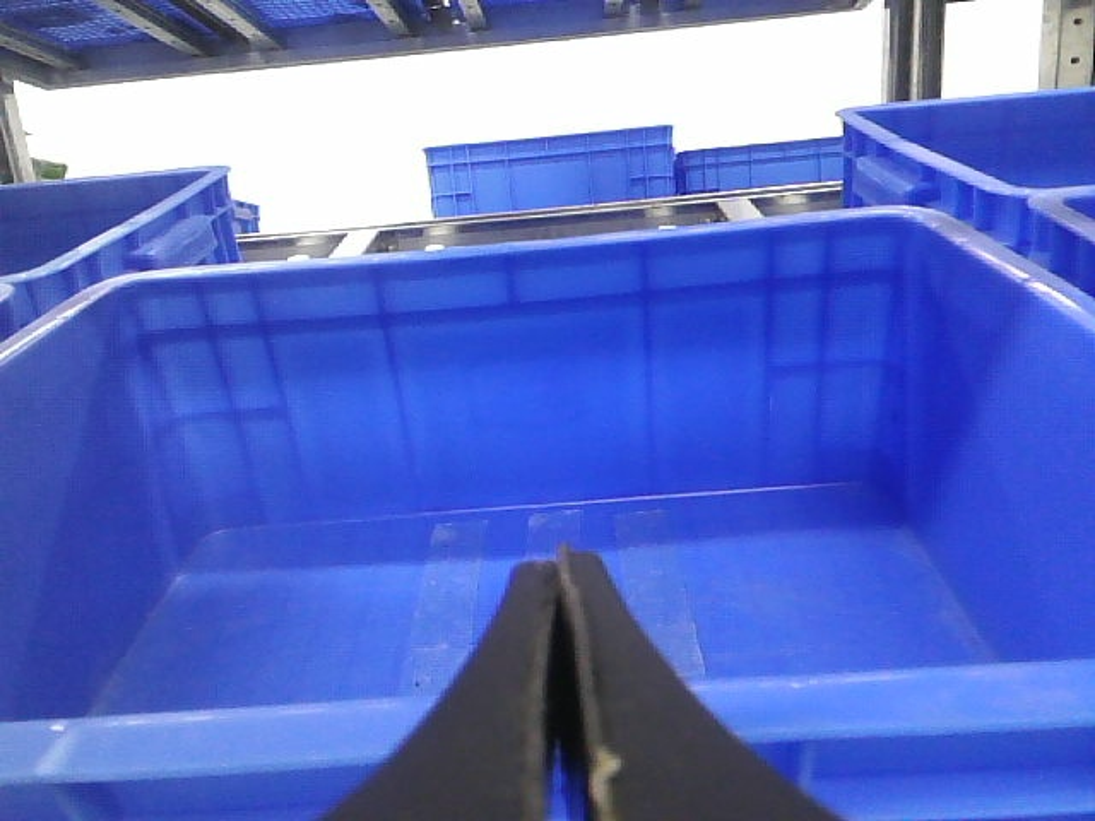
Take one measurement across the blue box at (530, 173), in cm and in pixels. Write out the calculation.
Real span ≈ 42.4 cm
Opposite edges: (431, 183), (673, 160)
Span in the image = √((673 - 431)² + (183 - 160)²) = 243 px
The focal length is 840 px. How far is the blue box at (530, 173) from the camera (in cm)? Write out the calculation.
Depth = focal length × real span / span in the image = 840 × 42.4 / 243 = 146.6 cm
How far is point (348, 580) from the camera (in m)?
0.455
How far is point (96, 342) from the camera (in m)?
0.415
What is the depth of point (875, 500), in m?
0.475
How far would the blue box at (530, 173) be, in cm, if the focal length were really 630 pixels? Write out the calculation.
Depth = focal length × real span / span in the image = 630 × 42.4 / 243 = 109.9 cm
